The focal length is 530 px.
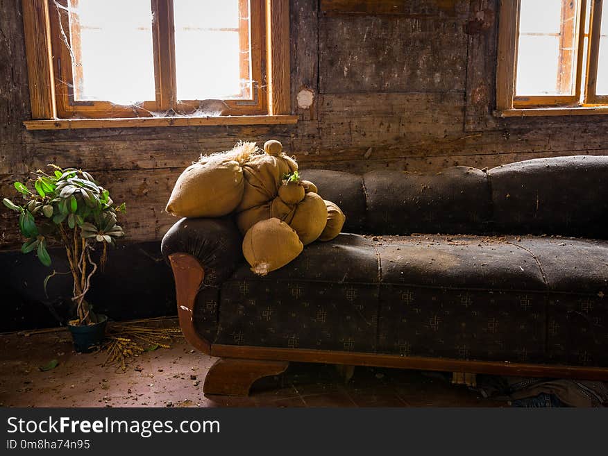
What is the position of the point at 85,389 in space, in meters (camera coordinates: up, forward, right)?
(-0.66, 2.16, -0.90)

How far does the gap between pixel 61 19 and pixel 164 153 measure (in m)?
0.86

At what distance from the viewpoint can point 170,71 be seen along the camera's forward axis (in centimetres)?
293

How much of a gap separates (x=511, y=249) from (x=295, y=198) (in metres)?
0.91

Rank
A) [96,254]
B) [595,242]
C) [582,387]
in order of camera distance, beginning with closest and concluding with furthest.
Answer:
[582,387] → [595,242] → [96,254]

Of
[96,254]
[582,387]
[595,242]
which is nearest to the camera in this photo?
[582,387]

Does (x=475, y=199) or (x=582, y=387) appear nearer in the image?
(x=582, y=387)

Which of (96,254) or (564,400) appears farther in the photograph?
(96,254)

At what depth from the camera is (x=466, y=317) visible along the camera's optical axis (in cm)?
195

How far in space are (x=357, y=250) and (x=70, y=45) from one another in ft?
6.42

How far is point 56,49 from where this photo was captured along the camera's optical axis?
2.79m

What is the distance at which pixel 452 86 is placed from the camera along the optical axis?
3079 millimetres

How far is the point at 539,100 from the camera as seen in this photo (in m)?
3.27

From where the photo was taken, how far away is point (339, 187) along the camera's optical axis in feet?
8.77

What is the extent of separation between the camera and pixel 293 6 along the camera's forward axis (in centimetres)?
289

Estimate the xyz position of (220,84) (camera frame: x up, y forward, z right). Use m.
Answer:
(0.83, 3.03, -0.48)

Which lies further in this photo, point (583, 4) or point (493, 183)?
point (583, 4)

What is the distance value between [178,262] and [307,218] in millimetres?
527

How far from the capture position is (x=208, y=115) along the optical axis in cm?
295

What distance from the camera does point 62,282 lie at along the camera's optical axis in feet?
9.33

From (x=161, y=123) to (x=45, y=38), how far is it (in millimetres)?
702

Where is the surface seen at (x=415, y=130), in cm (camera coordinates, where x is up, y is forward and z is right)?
(58, 311, 66)

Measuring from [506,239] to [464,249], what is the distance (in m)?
0.40
